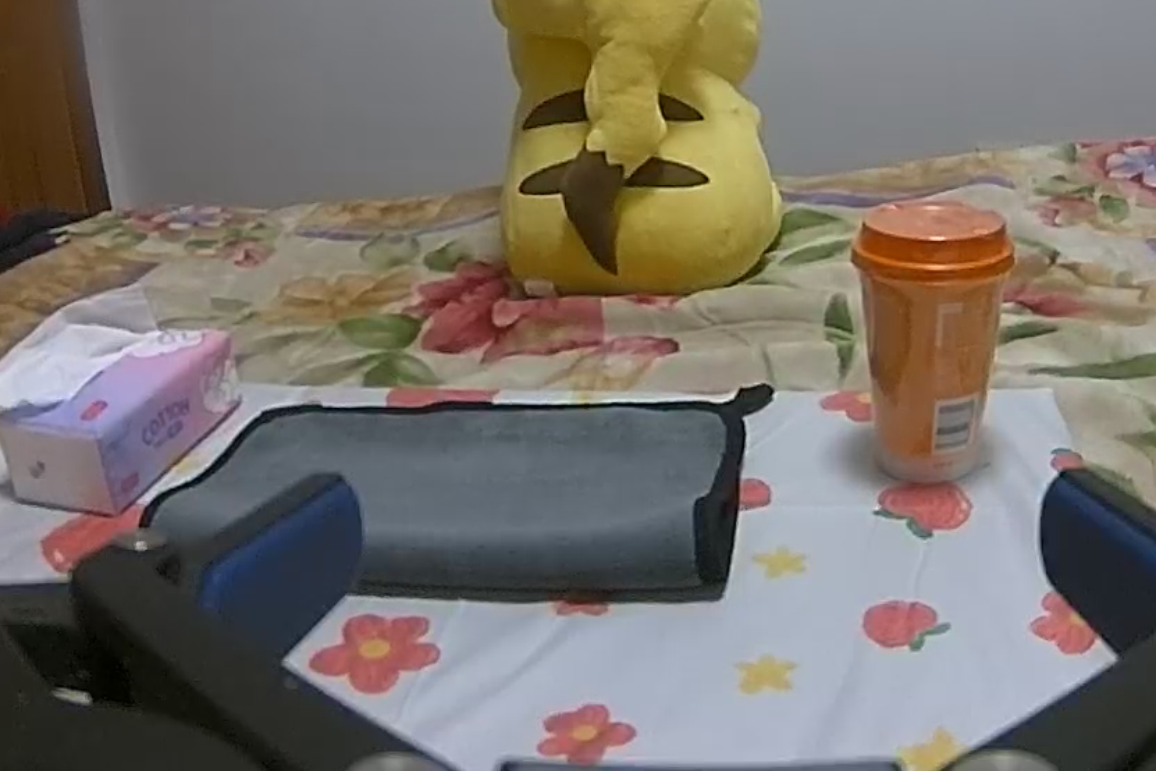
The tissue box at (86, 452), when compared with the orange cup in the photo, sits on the left.
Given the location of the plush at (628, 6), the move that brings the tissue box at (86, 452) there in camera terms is 28.8cm to the right, 30.2cm up and 29.1cm forward.
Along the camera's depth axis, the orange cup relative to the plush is closer.
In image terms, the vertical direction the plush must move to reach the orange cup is down.
